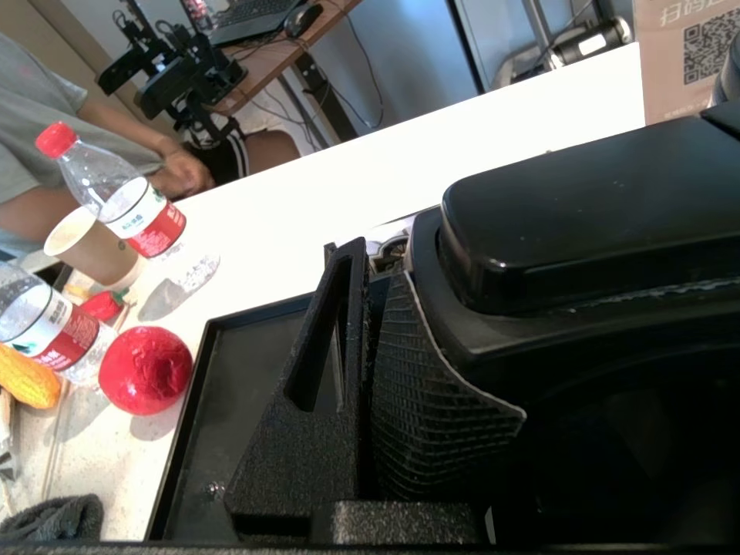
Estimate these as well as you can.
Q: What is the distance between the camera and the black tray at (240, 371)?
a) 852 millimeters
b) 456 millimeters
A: b
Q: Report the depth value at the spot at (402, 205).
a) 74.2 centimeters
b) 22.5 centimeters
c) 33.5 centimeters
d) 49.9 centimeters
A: d
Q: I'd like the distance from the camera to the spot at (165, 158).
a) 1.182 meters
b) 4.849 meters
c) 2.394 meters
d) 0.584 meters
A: a
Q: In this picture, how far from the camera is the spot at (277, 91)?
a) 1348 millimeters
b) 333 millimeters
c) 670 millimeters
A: a
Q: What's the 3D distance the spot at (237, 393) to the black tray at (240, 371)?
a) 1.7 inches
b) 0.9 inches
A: b
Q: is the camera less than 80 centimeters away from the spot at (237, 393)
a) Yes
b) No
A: a
